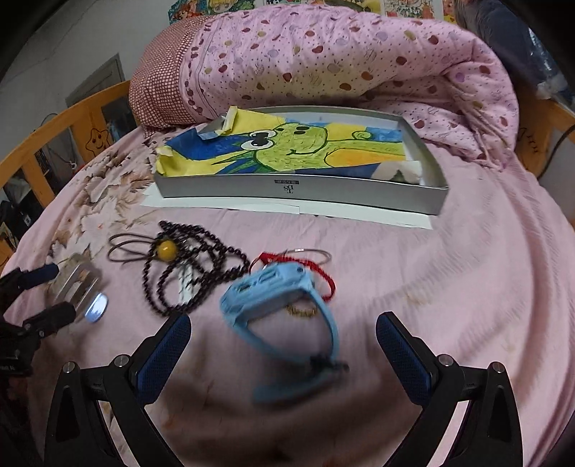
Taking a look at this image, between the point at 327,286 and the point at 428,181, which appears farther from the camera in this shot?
the point at 428,181

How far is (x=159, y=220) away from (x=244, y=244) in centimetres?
12.2

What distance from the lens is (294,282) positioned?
0.120 meters

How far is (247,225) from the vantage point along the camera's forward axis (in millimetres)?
209

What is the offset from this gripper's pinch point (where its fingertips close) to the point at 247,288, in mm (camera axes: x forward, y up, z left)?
(-9, 15, 21)

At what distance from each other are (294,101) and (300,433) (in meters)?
0.473

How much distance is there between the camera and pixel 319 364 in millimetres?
107

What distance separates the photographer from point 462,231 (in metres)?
0.164

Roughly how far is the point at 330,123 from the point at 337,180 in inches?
9.42

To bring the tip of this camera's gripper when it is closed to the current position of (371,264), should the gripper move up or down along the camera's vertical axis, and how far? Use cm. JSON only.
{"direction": "up", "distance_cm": 2.5}

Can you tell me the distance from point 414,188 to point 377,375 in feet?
0.526

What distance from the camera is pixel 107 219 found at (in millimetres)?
250

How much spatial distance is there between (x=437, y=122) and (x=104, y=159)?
28.17 inches

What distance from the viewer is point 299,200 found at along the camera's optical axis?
22.5cm

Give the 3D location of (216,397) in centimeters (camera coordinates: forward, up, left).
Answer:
(11.0, -9.1, 4.1)

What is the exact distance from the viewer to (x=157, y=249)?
0.570 ft

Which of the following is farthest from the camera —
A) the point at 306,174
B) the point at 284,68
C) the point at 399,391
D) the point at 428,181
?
the point at 284,68

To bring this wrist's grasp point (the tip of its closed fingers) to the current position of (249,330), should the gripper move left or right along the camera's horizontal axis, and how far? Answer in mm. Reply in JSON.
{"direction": "left", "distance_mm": 24}

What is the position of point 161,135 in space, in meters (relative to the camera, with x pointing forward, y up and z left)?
(0.476, 0.312, 0.333)

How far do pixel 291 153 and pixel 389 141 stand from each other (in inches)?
6.55

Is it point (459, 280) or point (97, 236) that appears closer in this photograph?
point (459, 280)

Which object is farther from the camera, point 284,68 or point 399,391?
point 284,68

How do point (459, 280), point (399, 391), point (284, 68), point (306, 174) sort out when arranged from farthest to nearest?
1. point (284, 68)
2. point (306, 174)
3. point (459, 280)
4. point (399, 391)

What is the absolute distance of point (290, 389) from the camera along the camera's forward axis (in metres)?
0.111

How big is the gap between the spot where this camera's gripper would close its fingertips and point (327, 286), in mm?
41

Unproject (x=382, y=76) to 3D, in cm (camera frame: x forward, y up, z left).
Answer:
(25.3, 28.7, -16.4)

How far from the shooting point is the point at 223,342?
0.136 m
